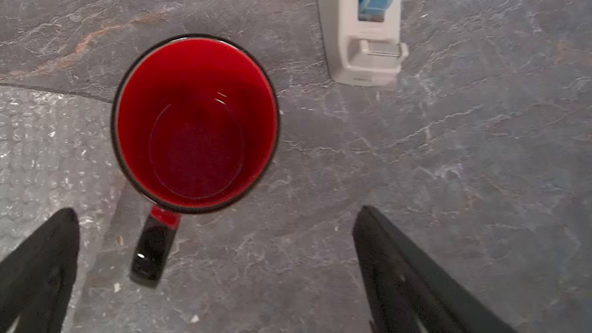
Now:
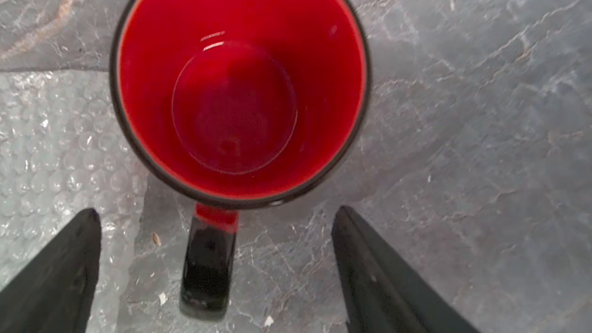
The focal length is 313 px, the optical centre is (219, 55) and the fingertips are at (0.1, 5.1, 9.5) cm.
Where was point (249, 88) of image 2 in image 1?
[210, 134]
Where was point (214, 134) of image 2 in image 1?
[177, 164]
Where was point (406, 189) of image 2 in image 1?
[317, 234]
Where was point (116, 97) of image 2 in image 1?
[113, 127]
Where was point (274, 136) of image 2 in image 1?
[222, 174]
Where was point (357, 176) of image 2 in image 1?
[282, 217]
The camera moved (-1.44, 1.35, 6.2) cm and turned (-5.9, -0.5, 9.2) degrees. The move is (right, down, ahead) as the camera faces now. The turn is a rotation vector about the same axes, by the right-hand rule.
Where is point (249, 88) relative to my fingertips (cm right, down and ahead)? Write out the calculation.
Same point in image 1: (210, 134)
Lens distortion: small
Corrected for the turn = (210, 134) rotated by (5.9, 0.5, -9.2) degrees = (223, 101)
Disparity in x = 223 - 249 = -26 px
Pixels from centre = 223 - 219 = 4 px
Depth = (focal length * move right - pixels from centre * move ahead) / disparity = (313 * (-1.44) - 4 * 6.2) / (-26) = (-450.72 - 24.8) / (-26) = -475.52 / (-26) = 18.3 cm
Right of the camera = (x - centre x) * depth / focal length = (249 - 219) * 18.3 / 313 = 1.8 cm
Down from the camera = (y - centre y) * depth / focal length = (88 - 55) * 18.3 / 313 = 1.9 cm
Offset = (right, down, depth) - fingertips = (1.8, 1.9, 18.3) - (0.1, 5.1, 9.5) = (1.7, -3.2, 8.8) cm
If I closed now, would that point be between the fingertips? no
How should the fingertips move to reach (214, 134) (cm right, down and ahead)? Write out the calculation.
Same point in image 1: (177, 164)
Lens distortion: small
Corrected for the turn = (177, 164) rotated by (5.9, 0.5, -9.2) degrees = (196, 134)
Disparity in x = 196 - 214 = -18 px
Pixels from centre = 196 - 219 = -23 px
Depth = (focal length * move right - pixels from centre * move ahead) / disparity = (313 * (-1.44) - (-23) * 6.2) / (-18) = (-450.72 - (-142.6)) / (-18) = -308.12 / (-18) = 17.1 cm
Right of the camera ≈ -0.3 cm
Down from the camera ≈ 4.0 cm
Offset = (right, down, depth) - fingertips = (-0.3, 4.0, 17.1) - (0.1, 5.1, 9.5) = (-0.4, -1.1, 7.6) cm
If I closed now, would that point be between the fingertips? no
